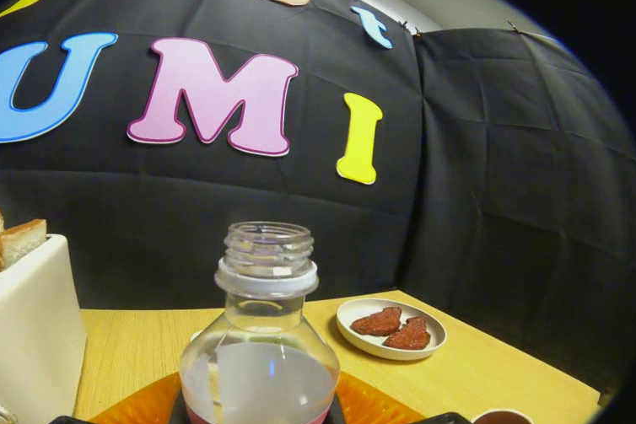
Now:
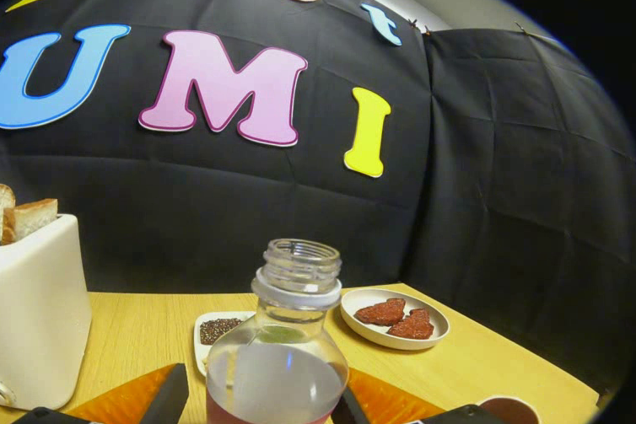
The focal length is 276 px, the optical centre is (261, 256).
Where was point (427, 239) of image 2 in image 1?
[421, 245]
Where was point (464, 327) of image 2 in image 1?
[461, 334]
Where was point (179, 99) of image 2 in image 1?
[168, 110]
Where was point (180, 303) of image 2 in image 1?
[175, 318]
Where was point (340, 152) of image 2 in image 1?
[332, 160]
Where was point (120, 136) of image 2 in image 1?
[109, 149]
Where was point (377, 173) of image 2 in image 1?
[370, 180]
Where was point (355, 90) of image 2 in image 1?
[346, 96]
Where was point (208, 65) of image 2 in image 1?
[197, 73]
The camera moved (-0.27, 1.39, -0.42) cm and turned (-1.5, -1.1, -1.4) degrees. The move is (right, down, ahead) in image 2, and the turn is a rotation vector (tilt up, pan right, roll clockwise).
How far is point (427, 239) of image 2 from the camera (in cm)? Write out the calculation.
Match in image 1: (421, 245)
Lens distortion: too large to triangulate
Estimated depth ≈ 89.4 cm
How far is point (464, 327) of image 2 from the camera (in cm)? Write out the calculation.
Match in image 1: (461, 334)
Lens distortion: too large to triangulate
Estimated depth ≈ 41.5 cm
